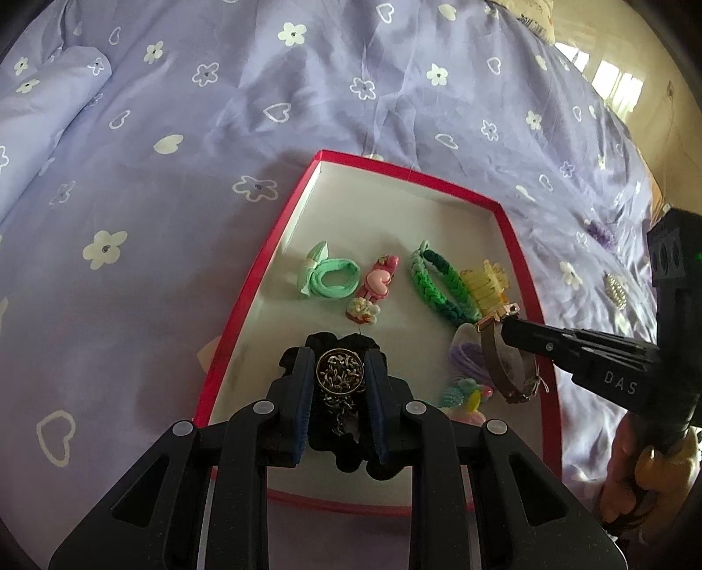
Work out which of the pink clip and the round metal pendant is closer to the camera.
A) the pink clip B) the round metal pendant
B) the round metal pendant
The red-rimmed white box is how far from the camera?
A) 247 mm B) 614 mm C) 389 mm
A) 247 mm
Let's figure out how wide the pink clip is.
19 mm
